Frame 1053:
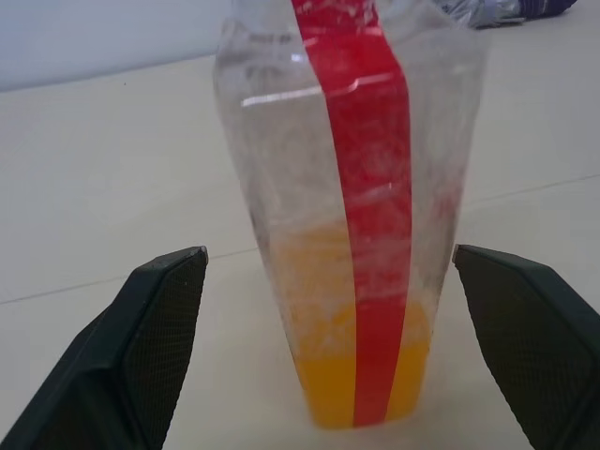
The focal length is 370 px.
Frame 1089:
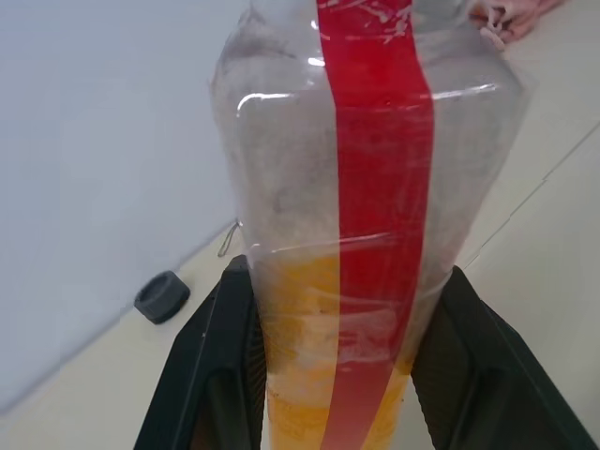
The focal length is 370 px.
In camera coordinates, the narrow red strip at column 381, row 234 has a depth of 5.9 cm.
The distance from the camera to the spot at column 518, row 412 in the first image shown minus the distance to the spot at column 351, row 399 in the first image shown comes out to -3.6 cm.
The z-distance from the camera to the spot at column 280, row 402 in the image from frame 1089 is 8.1 cm.
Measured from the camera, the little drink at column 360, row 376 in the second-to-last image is 10.1 cm away.
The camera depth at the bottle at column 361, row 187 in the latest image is 5.7 cm.
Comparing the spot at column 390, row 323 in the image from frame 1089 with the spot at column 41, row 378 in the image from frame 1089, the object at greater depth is the spot at column 41, row 378 in the image from frame 1089.
